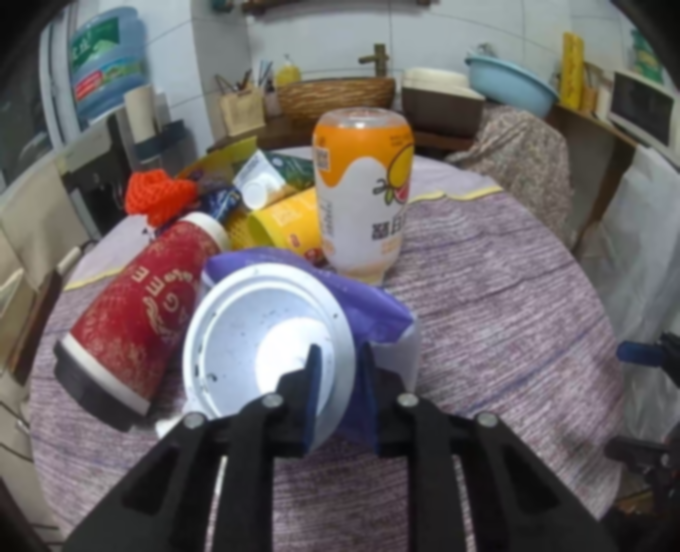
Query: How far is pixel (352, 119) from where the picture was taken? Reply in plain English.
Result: The range from the camera to pixel (352, 119) is 0.117 metres.
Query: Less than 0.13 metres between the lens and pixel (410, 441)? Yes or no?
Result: Yes.
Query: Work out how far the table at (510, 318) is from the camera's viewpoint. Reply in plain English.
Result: The camera depth at the table at (510, 318) is 0.193 metres.
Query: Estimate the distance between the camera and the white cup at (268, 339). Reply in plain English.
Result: Looking through the camera, the white cup at (268, 339) is about 0.148 metres away.
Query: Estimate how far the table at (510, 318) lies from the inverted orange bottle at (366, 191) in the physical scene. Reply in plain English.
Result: A straight line from the inverted orange bottle at (366, 191) to the table at (510, 318) would be 0.168 metres long.
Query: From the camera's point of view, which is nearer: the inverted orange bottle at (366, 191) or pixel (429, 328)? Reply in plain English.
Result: Measured from the camera, the closer of the inverted orange bottle at (366, 191) and pixel (429, 328) is the inverted orange bottle at (366, 191).
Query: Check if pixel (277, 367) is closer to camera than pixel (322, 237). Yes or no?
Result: Yes.
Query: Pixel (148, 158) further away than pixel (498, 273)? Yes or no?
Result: Yes.
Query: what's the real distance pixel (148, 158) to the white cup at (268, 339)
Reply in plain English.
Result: The segment joining pixel (148, 158) and the white cup at (268, 339) has a length of 0.731 metres.
